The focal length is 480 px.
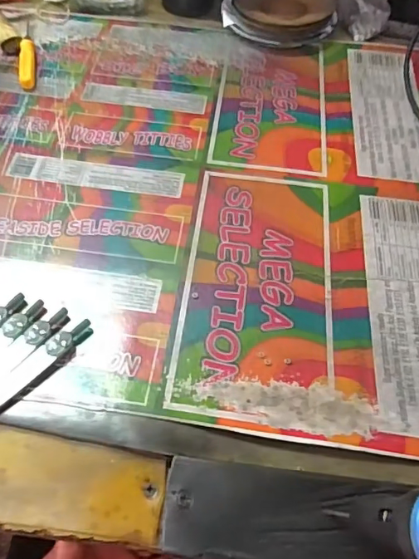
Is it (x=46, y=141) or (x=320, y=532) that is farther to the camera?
(x=46, y=141)

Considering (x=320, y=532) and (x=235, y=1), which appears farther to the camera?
(x=235, y=1)

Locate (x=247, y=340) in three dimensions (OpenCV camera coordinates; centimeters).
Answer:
(2.6, 4.2, 34.0)

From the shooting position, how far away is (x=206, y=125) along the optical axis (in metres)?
0.464

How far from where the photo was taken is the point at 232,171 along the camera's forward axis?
431mm

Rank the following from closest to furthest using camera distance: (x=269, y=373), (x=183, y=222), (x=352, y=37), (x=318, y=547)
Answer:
(x=318, y=547)
(x=269, y=373)
(x=183, y=222)
(x=352, y=37)

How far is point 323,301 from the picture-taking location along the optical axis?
362 mm

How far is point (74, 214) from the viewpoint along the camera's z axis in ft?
1.290

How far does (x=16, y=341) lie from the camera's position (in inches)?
12.51

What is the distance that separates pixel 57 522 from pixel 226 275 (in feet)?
0.638

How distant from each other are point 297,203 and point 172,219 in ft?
0.355

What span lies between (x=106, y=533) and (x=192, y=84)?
1.375 feet

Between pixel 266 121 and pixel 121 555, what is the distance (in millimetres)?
390

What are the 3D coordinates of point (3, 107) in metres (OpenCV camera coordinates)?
(-0.203, -0.170, 0.464)

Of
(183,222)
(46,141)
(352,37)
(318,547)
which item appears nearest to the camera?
(318,547)

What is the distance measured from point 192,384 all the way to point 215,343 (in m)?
0.034

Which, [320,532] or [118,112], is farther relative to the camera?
[118,112]

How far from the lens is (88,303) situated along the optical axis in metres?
0.345

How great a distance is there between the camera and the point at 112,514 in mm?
277

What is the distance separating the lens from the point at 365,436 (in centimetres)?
30.5

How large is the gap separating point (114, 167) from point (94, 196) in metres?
0.038

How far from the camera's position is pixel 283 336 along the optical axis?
0.342m

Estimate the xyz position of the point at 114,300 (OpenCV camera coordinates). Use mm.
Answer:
(-69, 15, 349)
